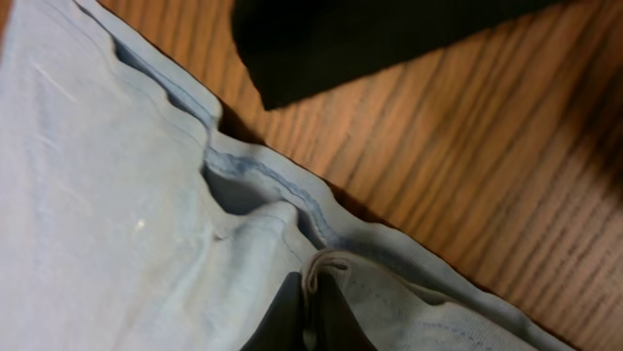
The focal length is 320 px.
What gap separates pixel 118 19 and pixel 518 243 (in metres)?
0.197

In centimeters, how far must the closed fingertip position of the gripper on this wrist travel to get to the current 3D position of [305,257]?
3.8

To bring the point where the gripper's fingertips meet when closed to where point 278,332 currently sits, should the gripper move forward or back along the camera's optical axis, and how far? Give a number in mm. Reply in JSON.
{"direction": "back", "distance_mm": 35}

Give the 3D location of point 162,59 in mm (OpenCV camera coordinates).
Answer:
(-68, -53, 146)

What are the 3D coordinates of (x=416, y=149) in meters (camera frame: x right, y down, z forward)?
(0.039, -0.009, 0.116)

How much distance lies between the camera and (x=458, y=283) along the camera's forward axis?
11.6 cm

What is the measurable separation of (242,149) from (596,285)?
0.445 ft

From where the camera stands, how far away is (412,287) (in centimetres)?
12.0

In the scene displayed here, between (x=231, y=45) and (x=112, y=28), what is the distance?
0.068 m

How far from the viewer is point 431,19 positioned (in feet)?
0.340

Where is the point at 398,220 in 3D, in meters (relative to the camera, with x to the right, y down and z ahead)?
(0.035, 0.018, 0.122)

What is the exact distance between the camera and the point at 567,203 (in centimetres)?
10.3

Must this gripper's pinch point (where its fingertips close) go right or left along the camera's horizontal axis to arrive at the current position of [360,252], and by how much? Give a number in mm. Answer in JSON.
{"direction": "right", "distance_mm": 21}

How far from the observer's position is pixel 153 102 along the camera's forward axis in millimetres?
149

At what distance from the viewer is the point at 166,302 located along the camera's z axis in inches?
6.50

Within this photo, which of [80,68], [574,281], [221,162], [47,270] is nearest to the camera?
[574,281]

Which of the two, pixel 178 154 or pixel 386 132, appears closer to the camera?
pixel 386 132

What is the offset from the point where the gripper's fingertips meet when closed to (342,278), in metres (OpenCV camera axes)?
(0.014, 0.007, 0.031)

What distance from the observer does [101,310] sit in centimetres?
18.5

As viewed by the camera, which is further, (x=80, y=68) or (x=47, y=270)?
(x=47, y=270)

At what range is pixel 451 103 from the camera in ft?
0.360

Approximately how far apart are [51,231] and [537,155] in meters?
0.251

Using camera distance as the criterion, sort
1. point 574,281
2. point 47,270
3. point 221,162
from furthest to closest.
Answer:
point 47,270 > point 221,162 > point 574,281

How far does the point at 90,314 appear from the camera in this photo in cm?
18.9

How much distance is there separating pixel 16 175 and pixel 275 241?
0.178 meters

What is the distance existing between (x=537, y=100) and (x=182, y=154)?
14.2 cm
